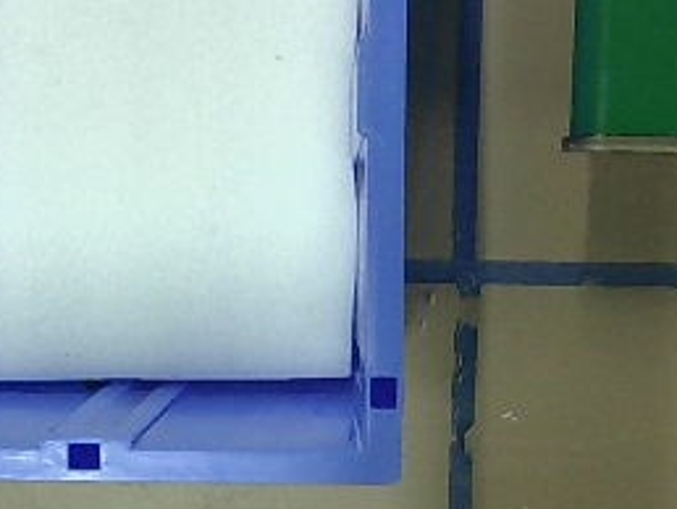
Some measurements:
### Would the white liner at (137, 43) be more than 810 mm from the camera in this shot?
no

### Would the spot at pixel (38, 205) be more than 300 mm from the camera in this shot?
yes

### Would the spot at pixel (140, 345) be more than 260 mm from the camera in this shot?
yes

### Would the spot at pixel (536, 195) be more than 280 mm from the camera in this shot?
yes

### Would the spot at pixel (366, 384) be more than 250 mm from the camera in this shot?
yes

### Would the spot at pixel (599, 179) be more than 800 mm from the camera in this shot?
no

### distance from camera to the spot at pixel (329, 85)?
483 mm

### Report the depth value at the spot at pixel (366, 229).
381 mm

